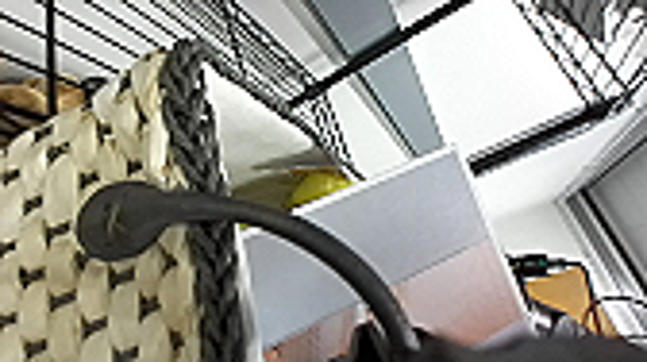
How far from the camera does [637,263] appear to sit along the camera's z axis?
10.507 ft

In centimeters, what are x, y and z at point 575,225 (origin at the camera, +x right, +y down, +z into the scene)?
(260.0, 35.1, 347.3)

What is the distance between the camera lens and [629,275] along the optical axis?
125.87 inches

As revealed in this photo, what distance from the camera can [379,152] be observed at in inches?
50.56

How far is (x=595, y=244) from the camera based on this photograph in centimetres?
338.7

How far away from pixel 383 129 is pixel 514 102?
0.535 m

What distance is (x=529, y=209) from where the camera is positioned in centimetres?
370.7

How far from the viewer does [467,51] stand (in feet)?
2.943

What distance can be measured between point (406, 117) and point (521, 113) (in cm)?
63.4

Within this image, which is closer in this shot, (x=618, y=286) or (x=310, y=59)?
(x=310, y=59)

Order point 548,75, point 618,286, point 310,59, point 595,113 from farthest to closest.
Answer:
point 618,286
point 548,75
point 310,59
point 595,113

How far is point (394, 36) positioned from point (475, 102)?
1.932 ft

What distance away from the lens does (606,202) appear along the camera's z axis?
329.4 cm

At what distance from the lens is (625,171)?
2879 millimetres

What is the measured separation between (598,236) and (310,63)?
12.763 feet

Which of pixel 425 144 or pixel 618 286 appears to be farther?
pixel 618 286

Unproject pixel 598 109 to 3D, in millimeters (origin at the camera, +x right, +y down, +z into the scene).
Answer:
(417, -121, 510)

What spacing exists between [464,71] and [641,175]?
2801mm

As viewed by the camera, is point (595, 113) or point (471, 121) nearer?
point (595, 113)

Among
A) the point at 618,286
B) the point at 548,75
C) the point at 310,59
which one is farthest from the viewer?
the point at 618,286

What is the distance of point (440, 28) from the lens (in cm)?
79.1

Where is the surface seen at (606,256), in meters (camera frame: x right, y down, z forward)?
(2.790, 0.636, 3.324)

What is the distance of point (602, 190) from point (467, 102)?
3078 millimetres
